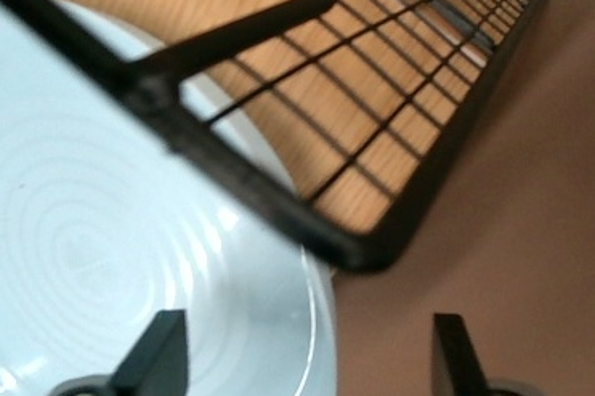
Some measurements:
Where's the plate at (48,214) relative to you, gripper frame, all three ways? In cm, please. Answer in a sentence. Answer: The move is 8.8 centimeters to the left, 2.5 centimeters up and 3.9 centimeters forward.
